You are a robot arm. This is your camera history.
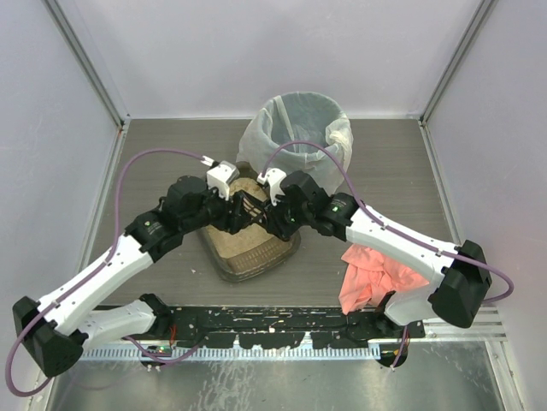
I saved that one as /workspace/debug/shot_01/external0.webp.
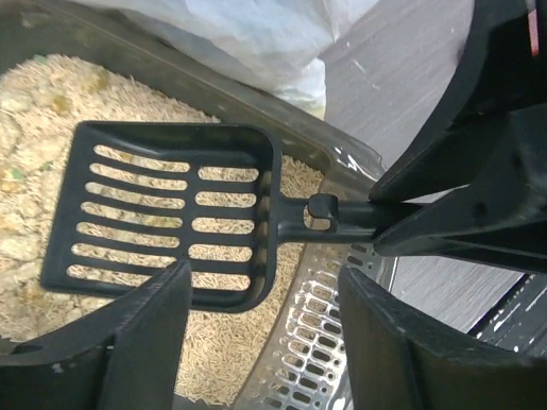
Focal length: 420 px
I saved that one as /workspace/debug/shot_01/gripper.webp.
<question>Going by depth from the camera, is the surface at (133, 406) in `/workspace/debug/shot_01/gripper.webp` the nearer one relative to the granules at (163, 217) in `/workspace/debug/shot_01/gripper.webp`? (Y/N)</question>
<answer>Y</answer>
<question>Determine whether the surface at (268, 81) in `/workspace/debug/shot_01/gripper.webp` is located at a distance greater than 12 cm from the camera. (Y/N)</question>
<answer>Y</answer>
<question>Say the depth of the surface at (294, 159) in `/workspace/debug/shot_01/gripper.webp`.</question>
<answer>Around 36.5 cm</answer>
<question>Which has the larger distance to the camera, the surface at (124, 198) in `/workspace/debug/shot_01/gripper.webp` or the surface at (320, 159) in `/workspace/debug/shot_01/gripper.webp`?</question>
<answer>The surface at (320, 159) in `/workspace/debug/shot_01/gripper.webp`</answer>
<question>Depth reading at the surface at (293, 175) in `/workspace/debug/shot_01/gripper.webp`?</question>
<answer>Around 36.2 cm</answer>
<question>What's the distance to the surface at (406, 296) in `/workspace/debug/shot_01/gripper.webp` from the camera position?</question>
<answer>Around 37.9 cm</answer>
